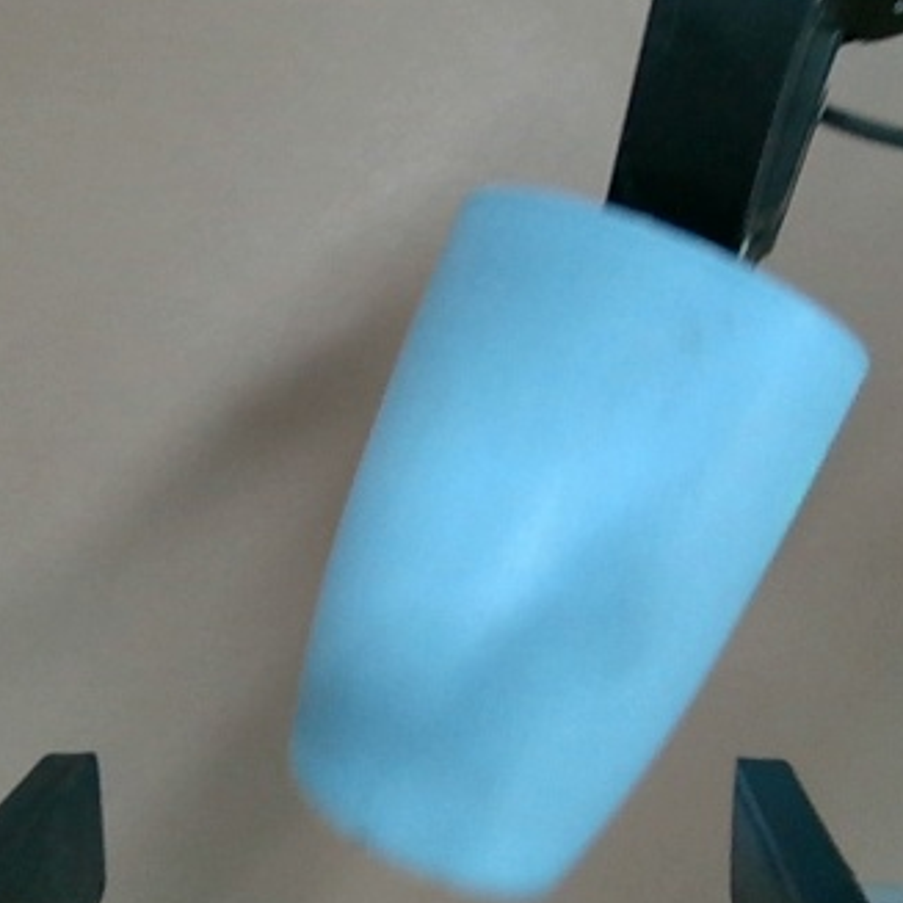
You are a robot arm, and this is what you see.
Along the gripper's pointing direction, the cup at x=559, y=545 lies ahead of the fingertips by 9 centimetres.
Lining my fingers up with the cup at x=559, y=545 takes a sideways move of 3 centimetres to the right.
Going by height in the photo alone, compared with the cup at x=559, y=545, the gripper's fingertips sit lower.
